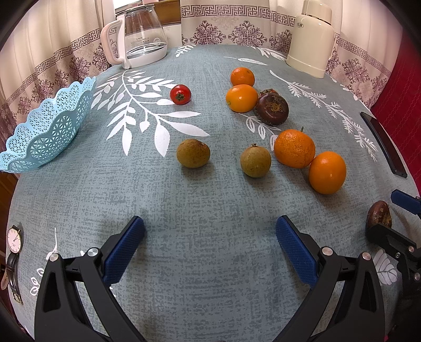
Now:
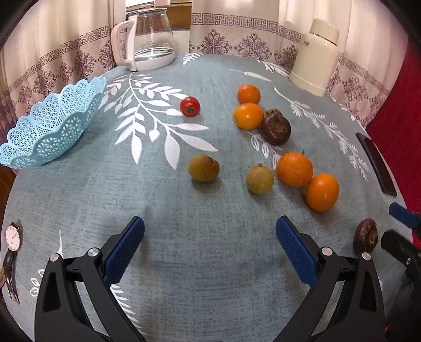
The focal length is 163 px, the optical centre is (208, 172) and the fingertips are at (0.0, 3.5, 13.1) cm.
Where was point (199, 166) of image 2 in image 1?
[187, 151]
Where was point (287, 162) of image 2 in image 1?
[284, 141]
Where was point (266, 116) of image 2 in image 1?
[260, 97]
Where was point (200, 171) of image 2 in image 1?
[189, 156]
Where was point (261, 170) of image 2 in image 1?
[255, 150]
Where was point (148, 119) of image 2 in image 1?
[139, 111]
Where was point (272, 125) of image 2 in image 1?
[267, 104]
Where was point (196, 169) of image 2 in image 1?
[184, 155]
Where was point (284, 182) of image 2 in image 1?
[283, 163]
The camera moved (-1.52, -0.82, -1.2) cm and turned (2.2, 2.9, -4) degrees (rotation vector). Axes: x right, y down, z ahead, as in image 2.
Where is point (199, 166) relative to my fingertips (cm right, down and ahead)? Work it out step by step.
In image 1: (187, 151)
Lens distortion: small
Corrected for the turn = (187, 151) rotated by (-2.2, -2.9, 4) degrees = (180, 155)
Shift in x = 180 − 199 = -19 px
Pixels from centre = 180 − 208 = -28 px
Depth = (focal length × move right − pixels from centre × move ahead) ÷ shift = (163 × (-1.52) − (-28) × (-1.2)) ÷ (-19) = (-247.76 − 33.6) ÷ (-19) = -281.36 ÷ (-19) = 14.8 cm
Right of the camera = (x − centre x) × depth ÷ focal length = (199 − 208) × 14.8 ÷ 163 = -0.8 cm
Down from the camera = (y − centre y) × depth ÷ focal length = (166 − 172) × 14.8 ÷ 163 = -0.5 cm
Offset = (right, down, depth) − fingertips = (-0.8, -0.5, 14.8) − (0.0, 3.5, 13.1) = (-0.8, -4.0, 1.7) cm
Between the fingers? no
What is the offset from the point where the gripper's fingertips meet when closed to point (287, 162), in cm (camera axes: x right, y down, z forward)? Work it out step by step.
In image 1: (284, 141)
Lens distortion: small
Corrected for the turn = (284, 141) rotated by (-2.2, -2.9, 4) degrees = (275, 153)
Shift in x = 275 − 287 = -12 px
Pixels from centre = 275 − 208 = 67 px
Depth = (focal length × move right − pixels from centre × move ahead) ÷ shift = (163 × (-1.52) − 67 × (-1.2)) ÷ (-12) = (-247.76 − (-80.4)) ÷ (-12) = -167.36 ÷ (-12) = 13.9 cm
Right of the camera ≈ 7.3 cm
Down from the camera ≈ -0.9 cm
Offset = (right, down, depth) − fingertips = (7.3, -0.9, 13.9) − (0.0, 3.5, 13.1) = (7.3, -4.4, 0.8) cm
Between the fingers? no
